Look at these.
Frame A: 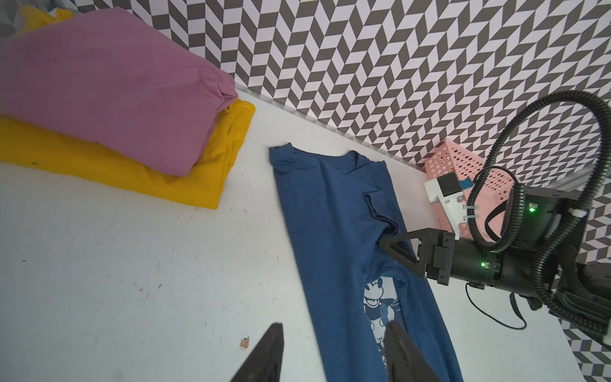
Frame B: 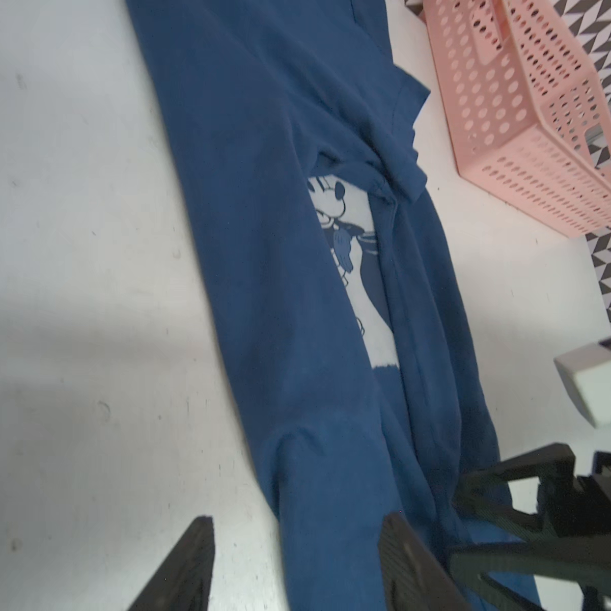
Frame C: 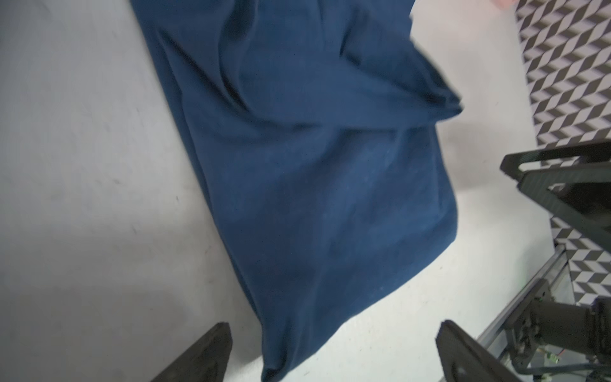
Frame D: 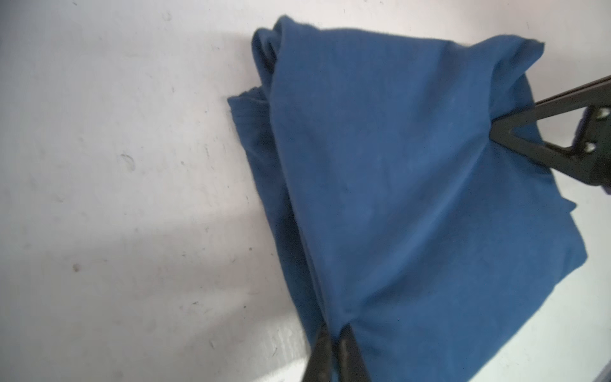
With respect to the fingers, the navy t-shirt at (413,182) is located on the right.
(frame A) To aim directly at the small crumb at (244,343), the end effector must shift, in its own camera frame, down.
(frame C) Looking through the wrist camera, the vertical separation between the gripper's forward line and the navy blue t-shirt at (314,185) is 3.3 centimetres up.
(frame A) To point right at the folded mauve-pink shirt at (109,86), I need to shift 22.5 centimetres to the left and 8.7 centimetres up.
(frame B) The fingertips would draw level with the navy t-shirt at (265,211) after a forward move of 14.1 centimetres.
